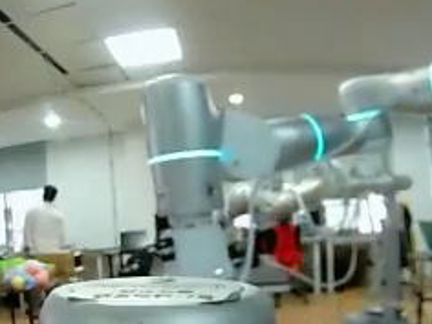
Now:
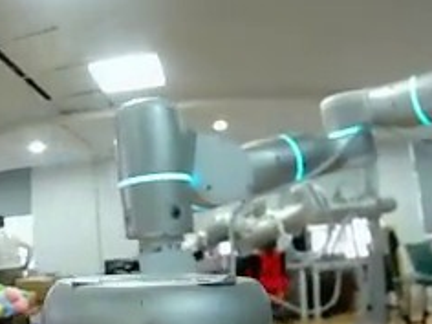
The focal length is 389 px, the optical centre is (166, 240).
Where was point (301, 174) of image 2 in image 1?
[320, 154]
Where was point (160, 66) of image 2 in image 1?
[177, 41]
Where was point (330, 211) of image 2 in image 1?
[348, 187]
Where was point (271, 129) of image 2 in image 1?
[289, 104]
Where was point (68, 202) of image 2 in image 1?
[84, 174]
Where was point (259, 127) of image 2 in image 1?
[275, 103]
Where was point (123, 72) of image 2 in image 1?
[140, 46]
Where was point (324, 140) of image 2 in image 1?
[344, 122]
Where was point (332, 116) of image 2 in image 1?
[351, 99]
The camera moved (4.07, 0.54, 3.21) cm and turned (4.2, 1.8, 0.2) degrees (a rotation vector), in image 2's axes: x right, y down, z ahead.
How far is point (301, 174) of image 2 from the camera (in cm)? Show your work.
In image 1: (320, 154)
Lens distortion: too large to triangulate
Depth by eye ≈ 68.9 cm
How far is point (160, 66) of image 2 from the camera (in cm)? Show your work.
In image 1: (177, 41)
Lens distortion: too large to triangulate
Depth by eye ≈ 312.6 cm
